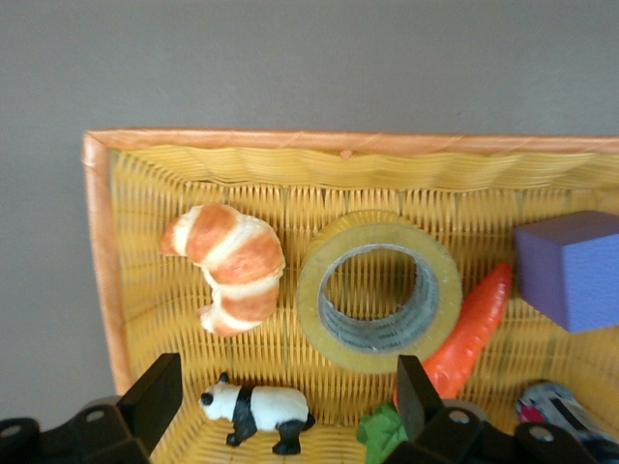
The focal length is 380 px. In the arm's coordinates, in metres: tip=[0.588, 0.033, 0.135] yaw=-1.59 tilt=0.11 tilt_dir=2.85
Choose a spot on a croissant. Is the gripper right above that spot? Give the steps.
Croissant: pixel (235, 248)
Spot straight below the gripper: (301, 300)
Error right in the image ≈ -0.043 m
Error up in the image ≈ 0.037 m
Image right, in the arm's axes = (cos(yaw), sin(yaw)) = (cos(-1.59), sin(-1.59)) = (-0.019, -1.000)
Image up, in the arm's axes = (-sin(yaw), cos(yaw)) = (1.000, -0.019)
Move = error right × image right + error up × image up = -0.043 × (-0.019, -1.000) + 0.037 × (1.000, -0.019) = (0.038, 0.042) m
Goal = tip + move = (0.588, 0.033) + (0.038, 0.042) = (0.626, 0.075) m
Length of the move = √(0.038² + 0.042²) = 0.057 m
Lined up (within 0.02 m)? 0.057 ≥ 0.02, so no
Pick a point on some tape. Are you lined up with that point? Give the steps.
Tape: pixel (368, 347)
Spot straight below the gripper: (301, 300)
Error right in the image ≈ 0.047 m
Error up in the image ≈ -0.040 m
Image right, in the arm's axes = (cos(yaw), sin(yaw)) = (cos(-1.59), sin(-1.59)) = (-0.019, -1.000)
Image up, in the arm's axes = (-sin(yaw), cos(yaw)) = (1.000, -0.019)
Move = error right × image right + error up × image up = 0.047 × (-0.019, -1.000) + (-0.040) × (1.000, -0.019) = (-0.041, -0.046) m
Goal = tip + move = (0.588, 0.033) + (-0.041, -0.046) = (0.547, -0.013) m
Length of the move = √((-0.041)² + (-0.046)²) = 0.062 m
Lined up (within 0.02 m)? 0.062 ≥ 0.02, so no
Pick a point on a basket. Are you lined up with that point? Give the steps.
Basket: pixel (465, 188)
Spot straight below the gripper: (301, 300)
Error right in the image ≈ 0.122 m
Error up in the image ≈ 0.070 m
Image right, in the arm's axes = (cos(yaw), sin(yaw)) = (cos(-1.59), sin(-1.59)) = (-0.019, -1.000)
Image up, in the arm's axes = (-sin(yaw), cos(yaw)) = (1.000, -0.019)
Move = error right × image right + error up × image up = 0.122 × (-0.019, -1.000) + 0.070 × (1.000, -0.019) = (0.068, -0.123) m
Goal = tip + move = (0.588, 0.033) + (0.068, -0.123) = (0.656, -0.090) m
Length of the move = √(0.068² + (-0.123)²) = 0.141 m
Lined up (within 0.02 m)? 0.141 ≥ 0.02, so no
